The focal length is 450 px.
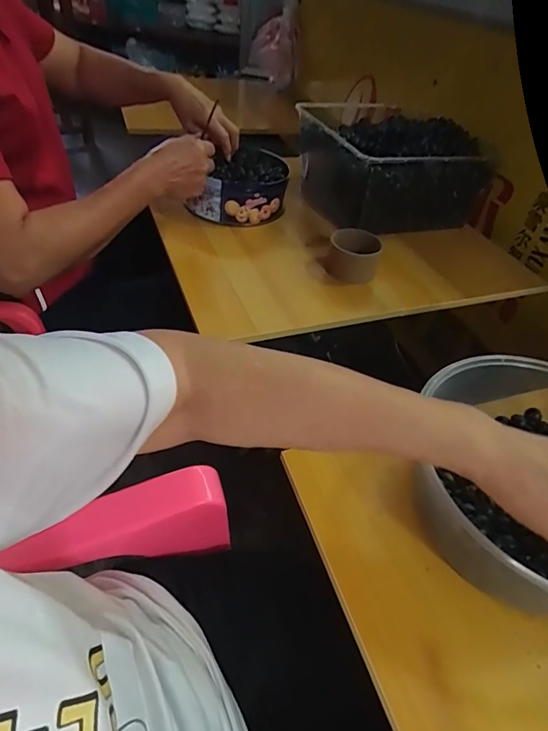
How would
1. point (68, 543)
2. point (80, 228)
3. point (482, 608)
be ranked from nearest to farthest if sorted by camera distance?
point (482, 608)
point (68, 543)
point (80, 228)

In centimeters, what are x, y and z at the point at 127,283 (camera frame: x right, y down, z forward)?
(-27.6, -15.4, 84.0)

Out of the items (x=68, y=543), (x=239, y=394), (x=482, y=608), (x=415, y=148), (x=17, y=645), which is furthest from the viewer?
(x=415, y=148)

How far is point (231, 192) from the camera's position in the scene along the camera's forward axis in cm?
78.4

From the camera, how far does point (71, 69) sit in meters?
0.904

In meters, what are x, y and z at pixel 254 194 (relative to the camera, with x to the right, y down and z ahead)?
(-0.034, -0.300, 0.782)

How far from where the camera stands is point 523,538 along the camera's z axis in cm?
36.0

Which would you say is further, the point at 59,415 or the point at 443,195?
the point at 443,195

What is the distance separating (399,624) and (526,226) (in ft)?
2.644

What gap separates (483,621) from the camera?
0.352 metres

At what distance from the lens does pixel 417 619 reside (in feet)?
1.156

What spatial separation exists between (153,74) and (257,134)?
70.8 cm

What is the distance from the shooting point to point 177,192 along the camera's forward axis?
69.7 cm

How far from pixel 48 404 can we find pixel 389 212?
0.758 meters

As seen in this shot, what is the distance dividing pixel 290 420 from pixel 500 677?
0.250m

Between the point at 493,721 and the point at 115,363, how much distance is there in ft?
1.157

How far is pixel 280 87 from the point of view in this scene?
6.805 feet

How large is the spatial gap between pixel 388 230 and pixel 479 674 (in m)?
0.730

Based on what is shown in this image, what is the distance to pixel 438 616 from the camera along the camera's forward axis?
1.163 feet

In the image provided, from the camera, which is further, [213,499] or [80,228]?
[80,228]

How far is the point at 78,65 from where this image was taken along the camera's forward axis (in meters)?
0.861

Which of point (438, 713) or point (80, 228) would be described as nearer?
point (438, 713)

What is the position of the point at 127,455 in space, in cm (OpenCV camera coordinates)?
(-8.9, 5.5, 26.9)
